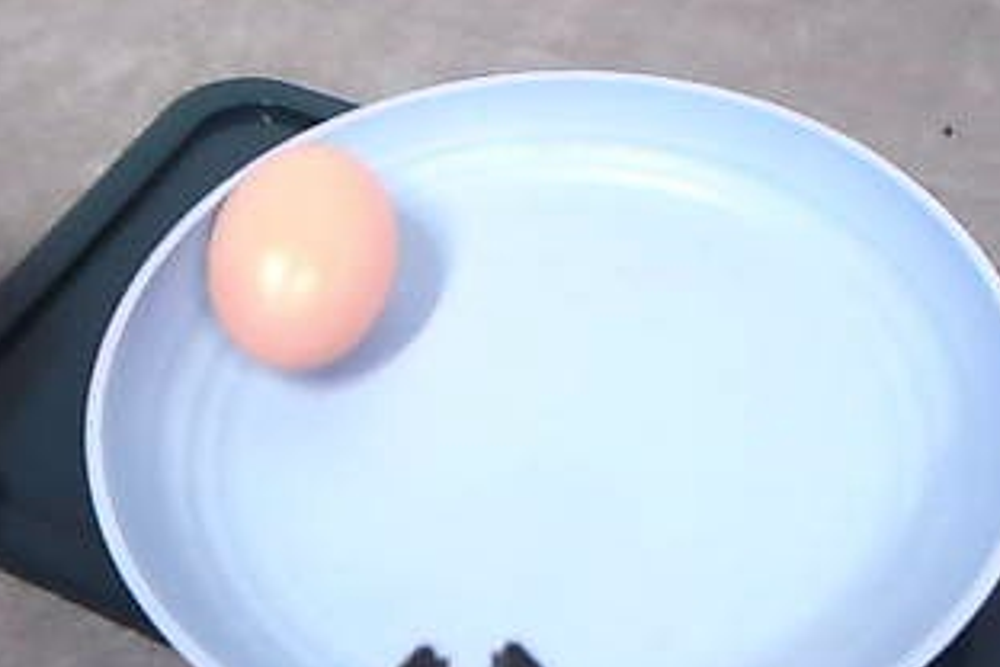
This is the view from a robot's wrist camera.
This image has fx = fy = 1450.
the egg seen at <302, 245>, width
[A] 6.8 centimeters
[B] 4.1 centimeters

B

